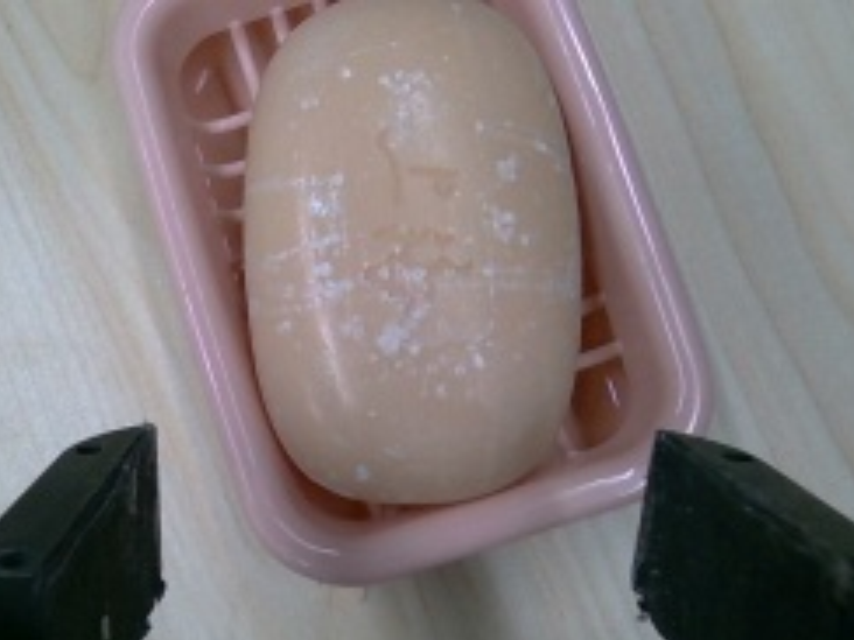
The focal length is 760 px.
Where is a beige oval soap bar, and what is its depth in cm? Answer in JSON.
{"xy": [411, 201], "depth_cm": 12.4}
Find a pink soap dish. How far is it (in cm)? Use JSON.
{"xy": [194, 43], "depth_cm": 14.5}
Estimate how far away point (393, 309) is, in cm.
12.3
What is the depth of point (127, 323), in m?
0.170
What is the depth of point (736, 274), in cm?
16.4
